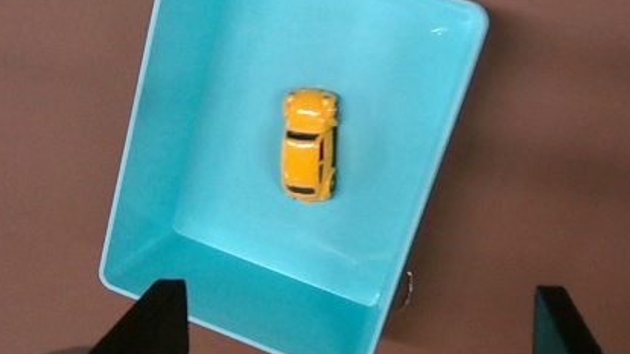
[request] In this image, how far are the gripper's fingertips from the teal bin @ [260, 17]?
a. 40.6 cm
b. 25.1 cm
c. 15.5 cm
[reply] a.
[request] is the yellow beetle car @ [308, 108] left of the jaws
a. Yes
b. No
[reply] a.
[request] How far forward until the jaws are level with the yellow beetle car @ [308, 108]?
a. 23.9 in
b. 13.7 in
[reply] b.
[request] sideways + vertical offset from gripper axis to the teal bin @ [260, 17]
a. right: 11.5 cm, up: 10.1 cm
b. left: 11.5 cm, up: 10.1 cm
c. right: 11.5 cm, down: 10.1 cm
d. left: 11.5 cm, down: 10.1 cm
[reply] b.
